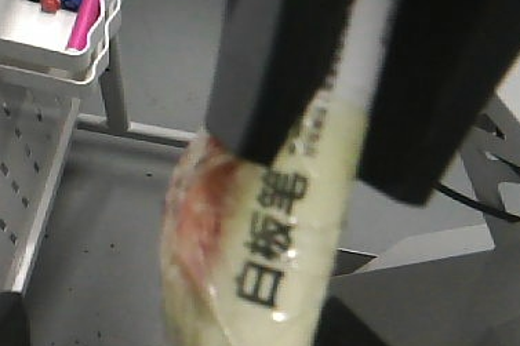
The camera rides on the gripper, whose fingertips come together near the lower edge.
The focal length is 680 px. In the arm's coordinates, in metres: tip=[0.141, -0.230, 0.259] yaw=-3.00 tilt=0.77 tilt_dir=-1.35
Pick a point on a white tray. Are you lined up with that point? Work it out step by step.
White tray: pixel (25, 39)
Going straight down, the gripper lands at: (164, 342)
Offset right in the image ≈ -0.122 m
Offset up in the image ≈ 0.263 m
Image right, in the arm's axes = (cos(yaw), sin(yaw)) = (cos(-3.00), sin(-3.00)) = (-0.990, -0.141)
Image up, in the arm's axes = (-sin(yaw), cos(yaw)) = (0.141, -0.990)
Move = offset right × image right + offset up × image up = -0.122 × (-0.990, -0.141) + 0.263 × (0.141, -0.990) = (0.158, -0.243) m
Target = tip + move = (0.141, -0.230) + (0.158, -0.243) = (0.299, -0.473) m
Distance to move = √(0.158² + (-0.243)²) = 0.290 m
Lined up (within 0.02 m)? 0.290 ≥ 0.02, so no
